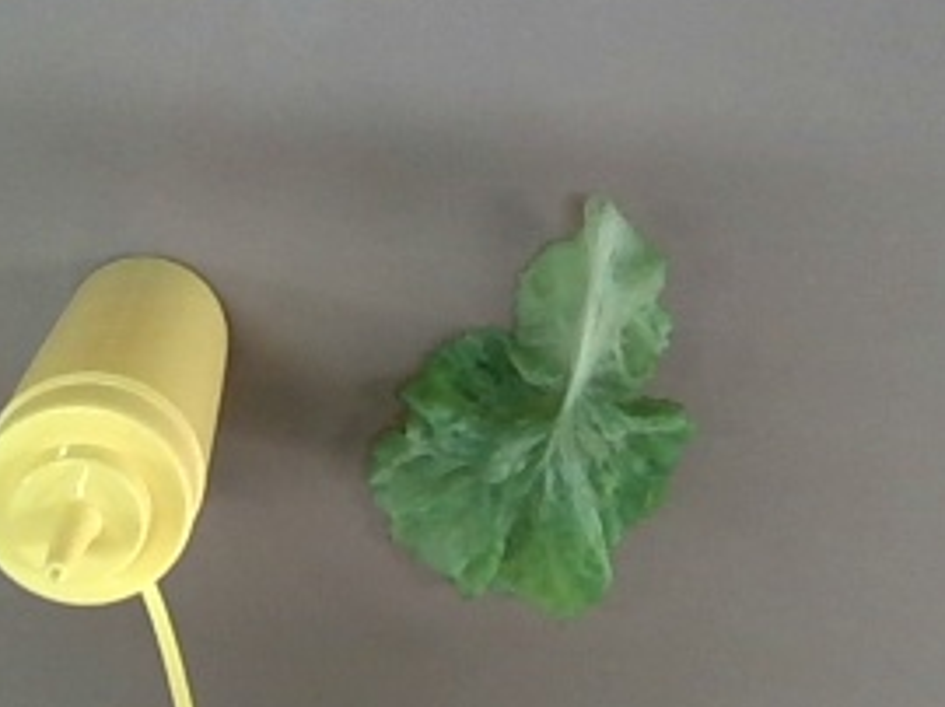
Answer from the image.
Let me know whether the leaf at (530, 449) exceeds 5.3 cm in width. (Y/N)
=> Y
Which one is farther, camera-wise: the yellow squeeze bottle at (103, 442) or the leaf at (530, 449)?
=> the leaf
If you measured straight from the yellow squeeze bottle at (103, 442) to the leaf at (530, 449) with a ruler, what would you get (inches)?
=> 8.2 in
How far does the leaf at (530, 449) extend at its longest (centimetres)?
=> 15.6 cm
